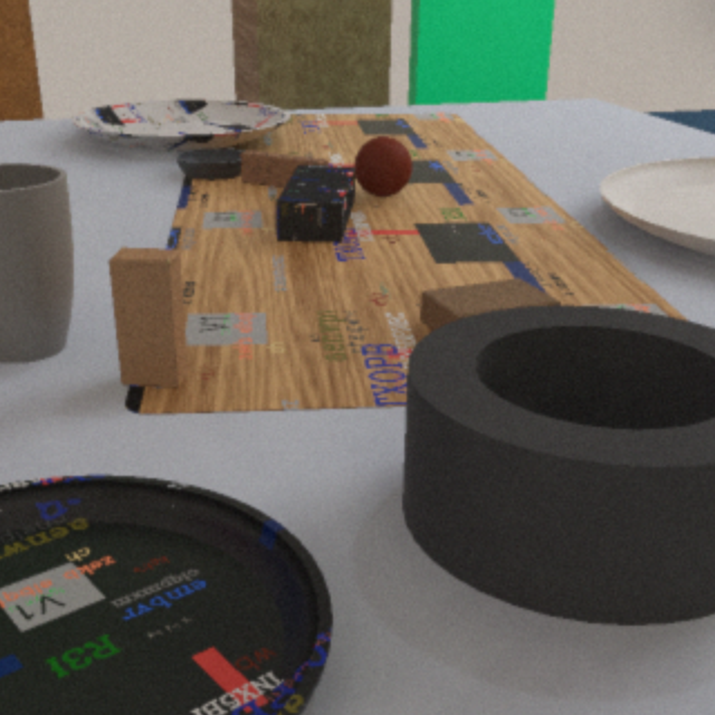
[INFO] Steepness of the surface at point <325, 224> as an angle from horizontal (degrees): 90
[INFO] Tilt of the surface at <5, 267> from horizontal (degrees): 86
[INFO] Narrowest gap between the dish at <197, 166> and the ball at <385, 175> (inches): 3.6
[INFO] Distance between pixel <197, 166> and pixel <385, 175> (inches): 5.7
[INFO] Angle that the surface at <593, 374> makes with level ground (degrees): 90
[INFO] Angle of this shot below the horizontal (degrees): 23
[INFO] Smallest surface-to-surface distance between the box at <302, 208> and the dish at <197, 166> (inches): 2.9
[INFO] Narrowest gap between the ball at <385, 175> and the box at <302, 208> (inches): 0.2
